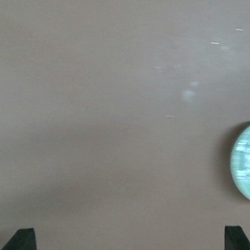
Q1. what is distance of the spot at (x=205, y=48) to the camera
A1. 19.8 in.

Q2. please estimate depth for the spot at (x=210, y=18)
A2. 19.6 in.

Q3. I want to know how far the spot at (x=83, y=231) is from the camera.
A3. 21.0 in.

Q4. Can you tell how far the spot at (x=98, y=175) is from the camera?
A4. 20.7 in.

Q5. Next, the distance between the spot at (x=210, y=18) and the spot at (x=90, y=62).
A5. 7.9 in.

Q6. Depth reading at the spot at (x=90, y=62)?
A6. 20.0 in.

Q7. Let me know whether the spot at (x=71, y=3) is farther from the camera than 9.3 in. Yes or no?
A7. Yes.

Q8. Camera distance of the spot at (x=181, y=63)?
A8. 19.9 in.

